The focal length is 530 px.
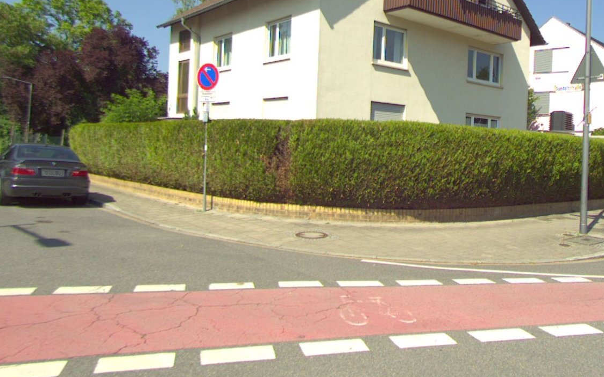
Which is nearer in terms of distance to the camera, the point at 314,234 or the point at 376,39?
the point at 314,234

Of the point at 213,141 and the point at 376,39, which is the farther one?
the point at 376,39

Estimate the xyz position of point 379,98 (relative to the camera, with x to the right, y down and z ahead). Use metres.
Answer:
(2.79, -3.10, 18.80)

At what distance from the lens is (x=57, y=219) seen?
10.4m

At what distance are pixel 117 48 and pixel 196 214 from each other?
98.6ft

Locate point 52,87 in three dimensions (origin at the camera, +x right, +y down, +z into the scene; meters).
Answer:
(-17.61, -7.05, 40.23)

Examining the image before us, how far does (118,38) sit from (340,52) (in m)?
25.0

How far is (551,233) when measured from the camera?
977cm

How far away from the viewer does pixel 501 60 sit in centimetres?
2303

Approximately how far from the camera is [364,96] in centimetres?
1839

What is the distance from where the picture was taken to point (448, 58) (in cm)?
2069

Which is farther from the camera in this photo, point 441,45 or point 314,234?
point 441,45

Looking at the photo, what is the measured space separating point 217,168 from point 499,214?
20.4ft

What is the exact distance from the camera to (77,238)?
8.50m

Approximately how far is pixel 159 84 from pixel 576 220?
33.4m

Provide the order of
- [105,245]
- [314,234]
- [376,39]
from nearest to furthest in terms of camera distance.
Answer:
1. [105,245]
2. [314,234]
3. [376,39]

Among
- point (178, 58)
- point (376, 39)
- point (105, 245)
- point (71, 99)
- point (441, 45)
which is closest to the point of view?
point (105, 245)

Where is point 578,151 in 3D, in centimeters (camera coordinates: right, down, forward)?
(677, -86, 1237)

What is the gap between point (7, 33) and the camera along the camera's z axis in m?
39.2

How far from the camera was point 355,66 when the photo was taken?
59.4 ft

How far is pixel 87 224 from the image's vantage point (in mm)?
9940

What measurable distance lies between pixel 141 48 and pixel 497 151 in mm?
33522

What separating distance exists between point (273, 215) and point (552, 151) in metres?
6.51
